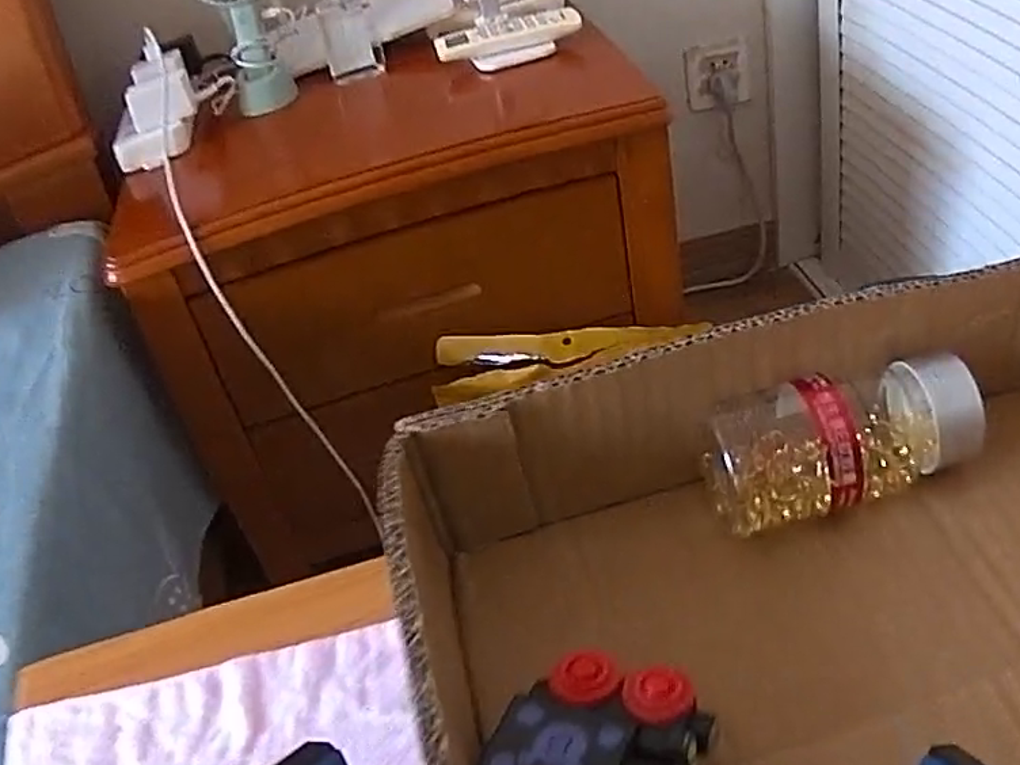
If the wooden nightstand seen at [414, 205] were pushed toward the right edge of the photo, would it get horizontally farther from the pill bottle seen at [798, 449]?
Answer:
No
A person stands across from the camera looking straight at it. To that person, is the pill bottle seen at [798, 449] on the right or left side of the wooden nightstand seen at [414, 205]?
Answer:
Left
